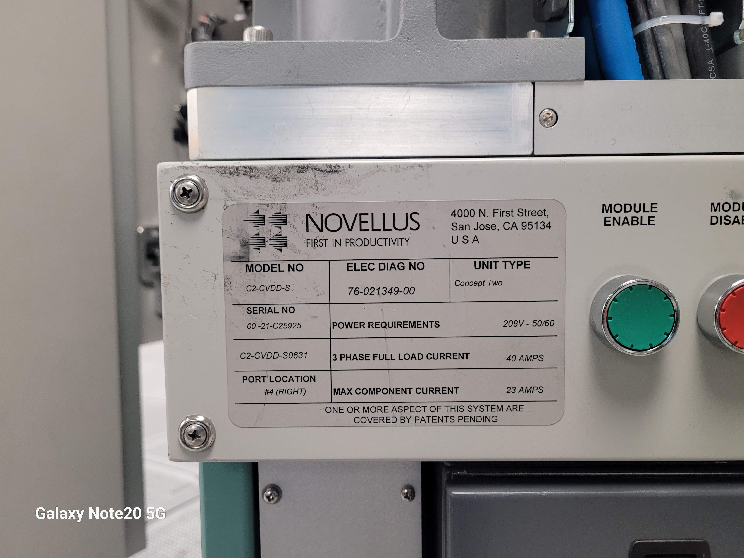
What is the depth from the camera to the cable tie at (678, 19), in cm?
25.6
